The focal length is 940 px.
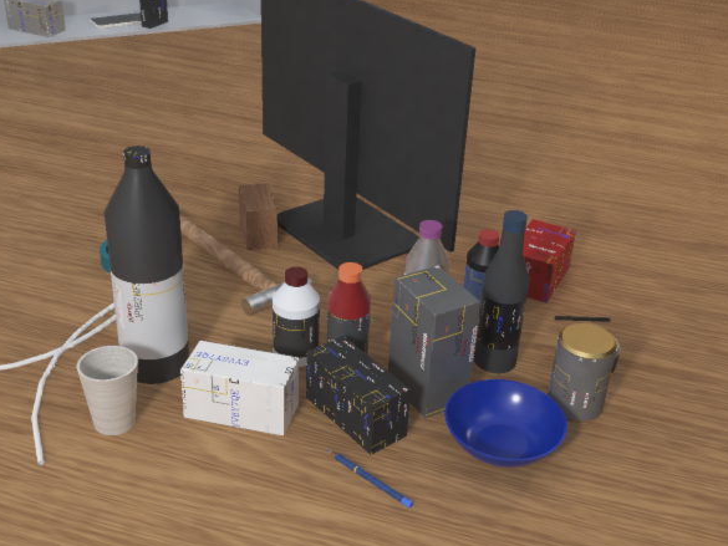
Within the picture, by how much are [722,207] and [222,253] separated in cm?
94.1

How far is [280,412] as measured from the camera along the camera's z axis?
1.145 metres

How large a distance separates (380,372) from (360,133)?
46.7 centimetres

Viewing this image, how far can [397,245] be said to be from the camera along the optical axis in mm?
1550

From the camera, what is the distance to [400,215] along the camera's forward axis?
1.456m

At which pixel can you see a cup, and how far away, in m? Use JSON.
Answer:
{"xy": [113, 393], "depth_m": 1.113}

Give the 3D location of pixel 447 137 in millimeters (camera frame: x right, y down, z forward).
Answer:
(117, -190, 1312)

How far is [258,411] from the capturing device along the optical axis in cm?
115.3

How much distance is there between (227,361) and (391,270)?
414mm

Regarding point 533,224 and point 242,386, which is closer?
point 242,386

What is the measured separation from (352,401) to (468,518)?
19.5 centimetres

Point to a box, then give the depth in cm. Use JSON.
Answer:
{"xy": [240, 387], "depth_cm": 113.9}

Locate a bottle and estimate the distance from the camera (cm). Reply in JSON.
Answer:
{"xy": [503, 300], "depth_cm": 122.3}

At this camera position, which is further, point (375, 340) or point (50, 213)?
point (50, 213)

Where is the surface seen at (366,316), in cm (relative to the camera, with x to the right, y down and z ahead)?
(0.3, 5.7, 123.7)

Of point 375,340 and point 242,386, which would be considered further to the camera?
point 375,340

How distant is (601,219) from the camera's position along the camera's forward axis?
1681 millimetres

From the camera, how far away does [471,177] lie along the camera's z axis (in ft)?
5.916

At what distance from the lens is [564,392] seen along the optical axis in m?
1.187

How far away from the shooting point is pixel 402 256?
153.9 cm
